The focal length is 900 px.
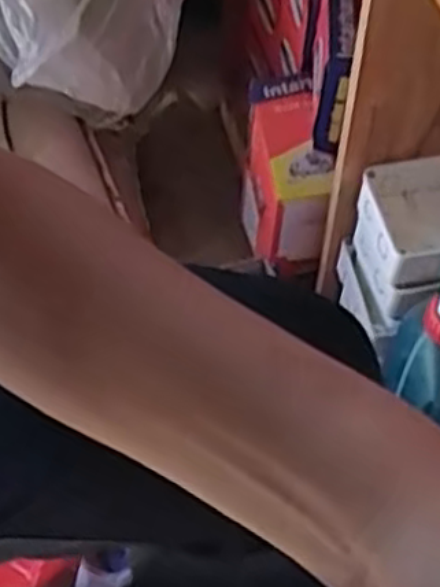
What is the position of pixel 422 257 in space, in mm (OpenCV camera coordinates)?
(183, -33, 828)

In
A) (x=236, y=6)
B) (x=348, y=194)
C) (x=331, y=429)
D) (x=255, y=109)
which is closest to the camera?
(x=331, y=429)

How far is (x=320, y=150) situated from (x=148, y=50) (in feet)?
0.85

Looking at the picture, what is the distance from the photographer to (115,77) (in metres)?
1.09

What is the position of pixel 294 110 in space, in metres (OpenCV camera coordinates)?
(0.080, -0.200, 0.996)

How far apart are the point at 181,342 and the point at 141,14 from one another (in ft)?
2.83

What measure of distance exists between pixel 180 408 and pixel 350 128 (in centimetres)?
63.5

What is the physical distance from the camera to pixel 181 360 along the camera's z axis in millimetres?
273

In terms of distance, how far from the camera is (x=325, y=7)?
93.8cm

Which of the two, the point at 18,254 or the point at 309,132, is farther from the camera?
the point at 309,132

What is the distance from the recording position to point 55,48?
1.06 metres

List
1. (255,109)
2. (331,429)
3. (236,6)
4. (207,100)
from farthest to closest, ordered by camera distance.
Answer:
1. (207,100)
2. (236,6)
3. (255,109)
4. (331,429)

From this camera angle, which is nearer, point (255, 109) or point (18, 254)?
point (18, 254)

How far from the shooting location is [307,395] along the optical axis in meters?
0.25

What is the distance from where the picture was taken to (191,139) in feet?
4.70

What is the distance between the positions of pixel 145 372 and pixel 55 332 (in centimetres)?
4.1

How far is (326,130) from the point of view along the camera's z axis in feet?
3.14

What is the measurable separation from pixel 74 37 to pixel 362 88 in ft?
1.32

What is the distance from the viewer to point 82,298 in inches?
11.77

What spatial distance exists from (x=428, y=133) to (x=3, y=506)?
23.86 inches

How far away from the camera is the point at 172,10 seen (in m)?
1.06

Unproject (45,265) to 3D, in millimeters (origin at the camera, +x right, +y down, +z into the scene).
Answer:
(-61, -10, 313)

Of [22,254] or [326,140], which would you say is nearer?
[22,254]
